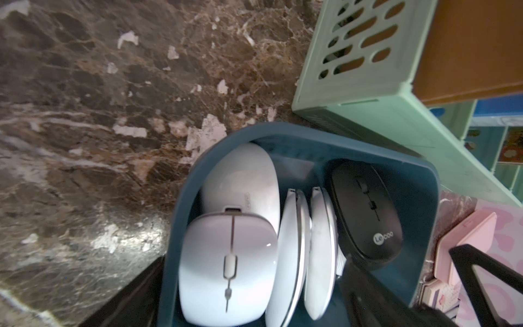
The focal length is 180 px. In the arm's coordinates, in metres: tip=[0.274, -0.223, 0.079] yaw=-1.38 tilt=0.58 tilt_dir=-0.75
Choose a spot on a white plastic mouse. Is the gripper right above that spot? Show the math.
White plastic mouse: at (229, 250)
Where the gripper would land: (252, 261)
Gap right in the image ≈ -0.011 m
Gap up in the image ≈ 0.008 m
Image right, in the arm's axes = (cos(yaw), sin(yaw)) = (cos(-1.38), sin(-1.38)) = (0.190, -0.982)
Image up, in the arm's axes = (-sin(yaw), cos(yaw)) = (0.982, 0.190)
Move = gap right × image right + gap up × image up = -0.011 × (0.190, -0.982) + 0.008 × (0.982, 0.190) = (0.006, 0.012) m
Target = tip + move = (0.274, -0.223) + (0.006, 0.012) = (0.280, -0.211) m
Distance to move = √(0.006² + 0.012²) = 0.013 m
Lined up (within 0.02 m)? 0.013 < 0.02, so yes
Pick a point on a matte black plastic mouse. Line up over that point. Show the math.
Matte black plastic mouse: at (369, 225)
Where the gripper would land: (252, 261)
Gap right in the image ≈ 0.114 m
Gap up in the image ≈ -0.008 m (measured parallel to the ground, though from here the point appears above the landing spot)
Image right, in the arm's axes = (cos(yaw), sin(yaw)) = (cos(-1.38), sin(-1.38)) = (0.190, -0.982)
Image up, in the arm's axes = (-sin(yaw), cos(yaw)) = (0.982, 0.190)
Move = gap right × image right + gap up × image up = 0.114 × (0.190, -0.982) + (-0.008) × (0.982, 0.190) = (0.014, -0.113) m
Target = tip + move = (0.274, -0.223) + (0.014, -0.113) = (0.288, -0.336) m
Distance to move = √(0.014² + (-0.113)²) = 0.114 m
Lined up to begin with (within 0.02 m)? 0.114 ≥ 0.02, so no
